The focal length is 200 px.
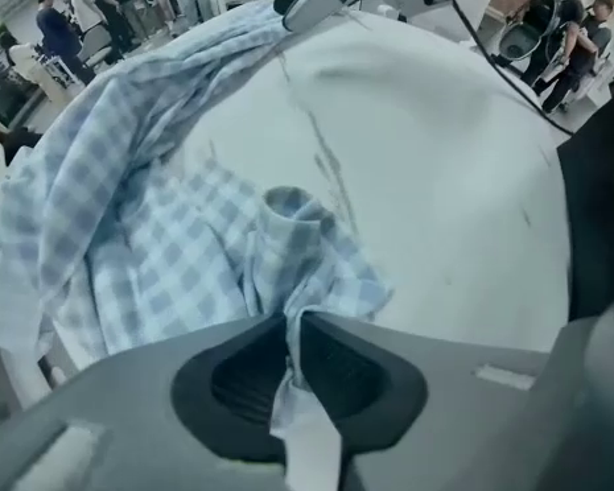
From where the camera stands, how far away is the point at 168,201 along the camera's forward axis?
0.13 meters

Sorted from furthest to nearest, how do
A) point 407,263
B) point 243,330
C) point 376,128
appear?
point 376,128
point 407,263
point 243,330

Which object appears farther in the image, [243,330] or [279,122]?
[279,122]

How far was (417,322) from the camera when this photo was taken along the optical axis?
0.11m

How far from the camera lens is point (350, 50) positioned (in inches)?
6.38

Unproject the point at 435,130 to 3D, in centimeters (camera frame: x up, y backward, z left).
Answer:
(9.7, -14.3, -11.6)

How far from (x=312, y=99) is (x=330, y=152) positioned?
0.06 meters

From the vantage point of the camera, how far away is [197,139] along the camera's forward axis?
148 millimetres

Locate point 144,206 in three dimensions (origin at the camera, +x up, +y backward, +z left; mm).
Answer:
(28, -132, 134)

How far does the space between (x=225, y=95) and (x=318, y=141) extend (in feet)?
0.38

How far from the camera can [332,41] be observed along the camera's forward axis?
166 millimetres

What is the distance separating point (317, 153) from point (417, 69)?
170 millimetres

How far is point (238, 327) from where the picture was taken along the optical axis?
88 mm

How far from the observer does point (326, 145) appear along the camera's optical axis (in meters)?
0.14

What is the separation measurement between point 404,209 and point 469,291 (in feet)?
0.23

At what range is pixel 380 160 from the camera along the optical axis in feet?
0.45

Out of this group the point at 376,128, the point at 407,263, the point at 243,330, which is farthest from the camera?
the point at 376,128

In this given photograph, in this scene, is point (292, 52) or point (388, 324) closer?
point (388, 324)

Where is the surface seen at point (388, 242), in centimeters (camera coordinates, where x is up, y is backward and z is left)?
(0.1, -12.3, -5.2)

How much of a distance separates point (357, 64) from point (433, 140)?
4.59 inches

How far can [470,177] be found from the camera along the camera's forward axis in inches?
5.33

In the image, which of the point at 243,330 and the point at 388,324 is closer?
the point at 243,330

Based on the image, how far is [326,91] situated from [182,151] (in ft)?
0.48
